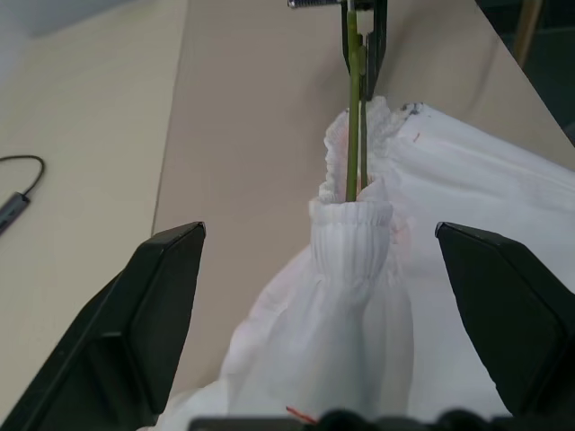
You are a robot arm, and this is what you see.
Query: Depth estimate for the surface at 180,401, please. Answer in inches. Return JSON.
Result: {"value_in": 9.4}
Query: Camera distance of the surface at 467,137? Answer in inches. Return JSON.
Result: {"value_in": 11.2}
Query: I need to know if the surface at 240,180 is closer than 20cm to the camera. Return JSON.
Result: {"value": false}
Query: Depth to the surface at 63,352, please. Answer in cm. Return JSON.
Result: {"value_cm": 5.8}
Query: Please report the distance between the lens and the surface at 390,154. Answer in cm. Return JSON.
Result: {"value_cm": 29.7}
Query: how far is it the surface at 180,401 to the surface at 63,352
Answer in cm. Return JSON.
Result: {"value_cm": 21.3}
